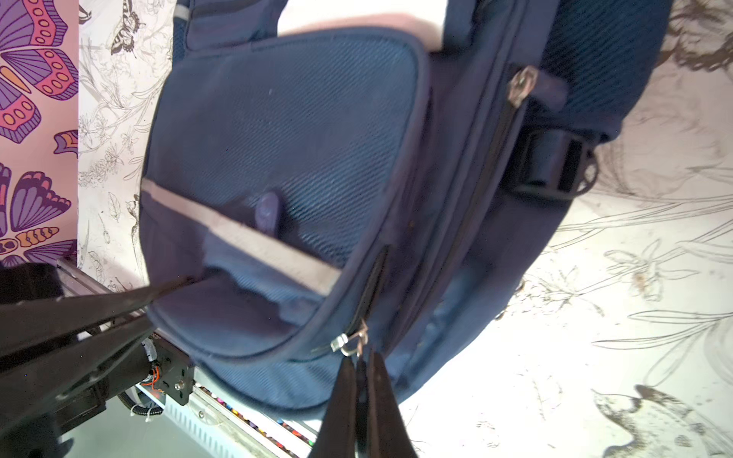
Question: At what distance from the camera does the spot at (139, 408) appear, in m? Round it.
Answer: about 0.43 m

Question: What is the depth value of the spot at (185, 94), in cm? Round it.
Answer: about 18 cm

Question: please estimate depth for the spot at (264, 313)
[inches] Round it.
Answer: about 4 in

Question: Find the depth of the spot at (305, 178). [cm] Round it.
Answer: about 11 cm

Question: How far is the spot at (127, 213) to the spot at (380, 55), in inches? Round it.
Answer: about 20 in

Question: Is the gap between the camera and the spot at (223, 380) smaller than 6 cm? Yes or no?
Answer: no

